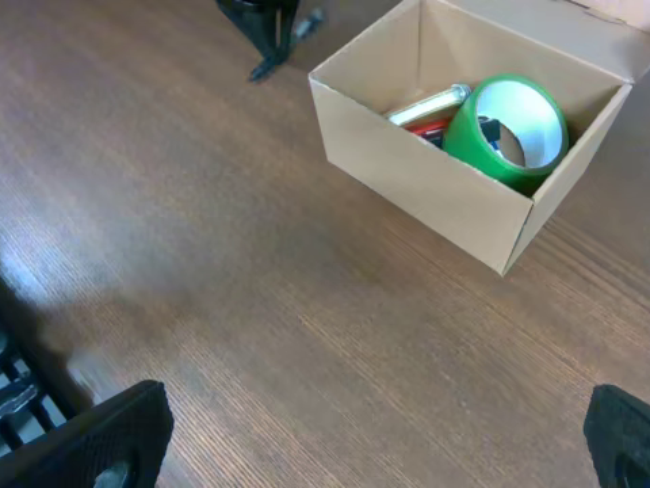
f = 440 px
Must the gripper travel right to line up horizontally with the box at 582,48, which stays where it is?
Yes.
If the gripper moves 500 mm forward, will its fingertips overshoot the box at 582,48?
Yes.
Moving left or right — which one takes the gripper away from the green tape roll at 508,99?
Left.
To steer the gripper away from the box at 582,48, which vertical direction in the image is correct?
Down.
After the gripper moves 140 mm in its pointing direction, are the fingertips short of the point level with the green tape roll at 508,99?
Yes.
